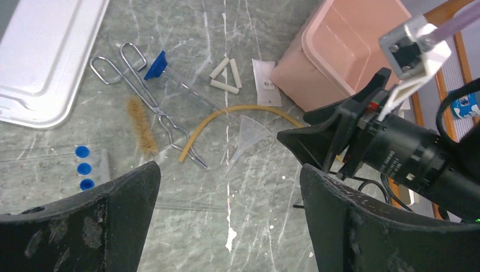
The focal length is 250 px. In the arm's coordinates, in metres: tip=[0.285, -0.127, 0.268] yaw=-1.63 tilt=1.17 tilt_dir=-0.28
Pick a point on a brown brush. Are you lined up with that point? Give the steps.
Brown brush: pixel (149, 148)
Going straight down, the gripper lands at: (160, 182)
Offset right in the image: about -0.023 m
Offset up in the image: about 0.047 m
Image right, in the arm's axes = (cos(yaw), sin(yaw)) = (cos(-1.63), sin(-1.63)) = (-0.059, -0.998)
Image up, in the arm's axes = (-sin(yaw), cos(yaw)) = (0.998, -0.059)
Move = offset right * image right + offset up * image up = -0.023 * (-0.059, -0.998) + 0.047 * (0.998, -0.059) = (0.048, 0.020) m
New position = tip + move = (0.285, -0.127) + (0.048, 0.020) = (0.333, -0.107) m
Length of the move = sqrt(0.048^2 + 0.020^2) = 0.052 m
Lined up (within 0.02 m)? 0.052 >= 0.02, so no
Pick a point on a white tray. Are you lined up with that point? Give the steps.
White tray: pixel (47, 41)
Going straight down, the gripper lands at: (160, 182)
Offset right in the image: about -0.168 m
Offset up in the image: about 0.184 m
Image right, in the arm's axes = (cos(yaw), sin(yaw)) = (cos(-1.63), sin(-1.63)) = (-0.059, -0.998)
Image up, in the arm's axes = (-sin(yaw), cos(yaw)) = (0.998, -0.059)
Move = offset right * image right + offset up * image up = -0.168 * (-0.059, -0.998) + 0.184 * (0.998, -0.059) = (0.194, 0.157) m
New position = tip + move = (0.285, -0.127) + (0.194, 0.157) = (0.479, 0.030) m
Length of the move = sqrt(0.194^2 + 0.157^2) = 0.250 m
Lined up (within 0.02 m)? 0.250 >= 0.02, so no
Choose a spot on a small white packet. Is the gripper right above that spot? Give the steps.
Small white packet: pixel (269, 97)
Going straight down, the gripper lands at: (160, 182)
Offset right in the image: about 0.195 m
Offset up in the image: about 0.172 m
Image right, in the arm's axes = (cos(yaw), sin(yaw)) = (cos(-1.63), sin(-1.63)) = (-0.059, -0.998)
Image up, in the arm's axes = (-sin(yaw), cos(yaw)) = (0.998, -0.059)
Move = offset right * image right + offset up * image up = 0.195 * (-0.059, -0.998) + 0.172 * (0.998, -0.059) = (0.160, -0.205) m
New position = tip + move = (0.285, -0.127) + (0.160, -0.205) = (0.445, -0.332) m
Length of the move = sqrt(0.160^2 + (-0.205)^2) = 0.260 m
Lined up (within 0.02 m)? 0.260 >= 0.02, so no
